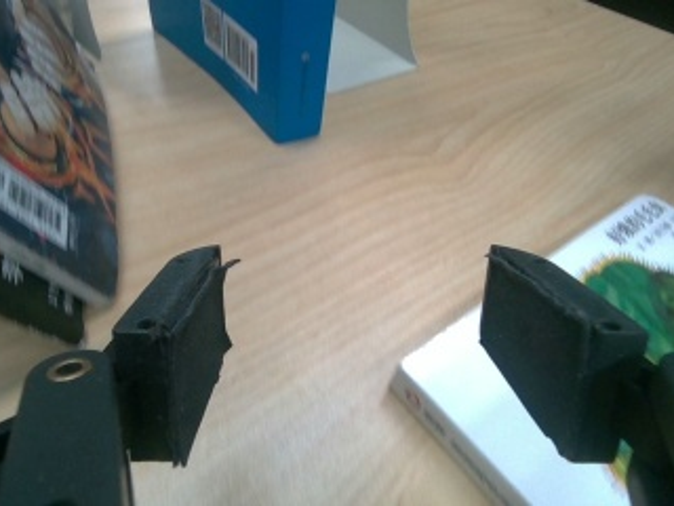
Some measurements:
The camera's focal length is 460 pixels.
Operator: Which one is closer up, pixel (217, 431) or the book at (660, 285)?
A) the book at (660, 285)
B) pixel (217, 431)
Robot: B
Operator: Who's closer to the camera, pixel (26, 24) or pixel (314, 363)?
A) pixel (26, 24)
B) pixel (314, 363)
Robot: B
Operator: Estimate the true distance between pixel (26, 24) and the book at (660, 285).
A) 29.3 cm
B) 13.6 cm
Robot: A
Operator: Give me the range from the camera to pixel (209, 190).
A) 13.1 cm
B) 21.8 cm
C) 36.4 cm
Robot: B
